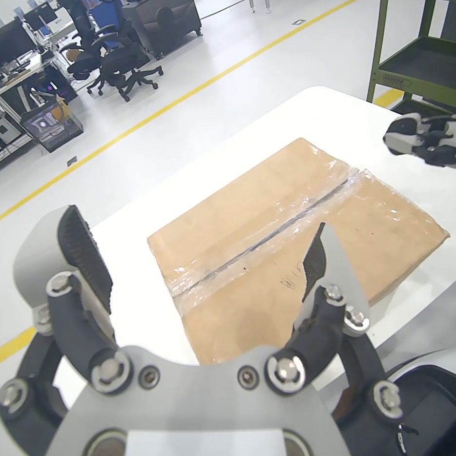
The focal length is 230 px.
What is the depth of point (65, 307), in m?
0.074
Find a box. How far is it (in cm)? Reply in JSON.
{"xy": [228, 259], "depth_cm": 30.6}
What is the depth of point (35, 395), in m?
0.063
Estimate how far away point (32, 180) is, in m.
2.360
